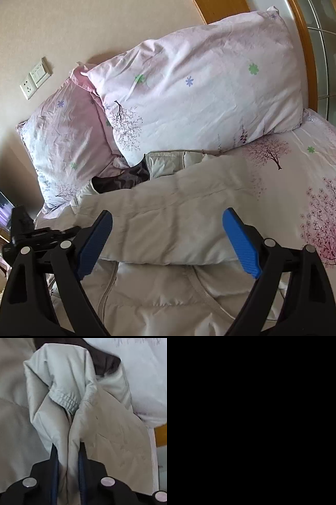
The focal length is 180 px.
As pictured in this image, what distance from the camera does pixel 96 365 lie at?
0.302m

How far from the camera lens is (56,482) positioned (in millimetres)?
85

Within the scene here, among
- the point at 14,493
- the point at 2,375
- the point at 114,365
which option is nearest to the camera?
the point at 14,493

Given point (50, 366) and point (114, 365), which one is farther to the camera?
point (114, 365)

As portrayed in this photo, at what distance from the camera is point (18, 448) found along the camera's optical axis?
160mm

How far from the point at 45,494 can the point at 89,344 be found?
0.284 meters

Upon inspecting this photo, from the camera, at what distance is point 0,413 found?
151mm

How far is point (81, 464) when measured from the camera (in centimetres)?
9.9

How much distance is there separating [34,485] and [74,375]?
90mm

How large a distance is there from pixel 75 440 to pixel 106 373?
0.225m

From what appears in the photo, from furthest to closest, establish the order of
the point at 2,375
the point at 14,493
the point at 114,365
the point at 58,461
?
the point at 114,365 → the point at 2,375 → the point at 58,461 → the point at 14,493

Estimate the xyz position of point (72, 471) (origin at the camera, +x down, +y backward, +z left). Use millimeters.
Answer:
(31, -105, 6)

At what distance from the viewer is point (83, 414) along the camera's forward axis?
0.412 feet

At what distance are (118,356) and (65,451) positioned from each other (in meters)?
0.262

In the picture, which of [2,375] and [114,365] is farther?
[114,365]

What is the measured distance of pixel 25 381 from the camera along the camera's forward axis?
0.618 ft

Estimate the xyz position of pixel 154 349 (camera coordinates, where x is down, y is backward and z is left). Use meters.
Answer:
(-0.137, -0.307, -0.142)

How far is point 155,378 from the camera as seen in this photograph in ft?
1.179

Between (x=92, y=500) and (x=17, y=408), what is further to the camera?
(x=17, y=408)

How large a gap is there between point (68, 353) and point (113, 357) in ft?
0.643

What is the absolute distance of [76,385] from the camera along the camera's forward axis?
13.7cm

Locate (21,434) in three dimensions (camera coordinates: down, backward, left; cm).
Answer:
(1.4, -16.8, 6.1)

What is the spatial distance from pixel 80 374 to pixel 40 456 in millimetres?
97
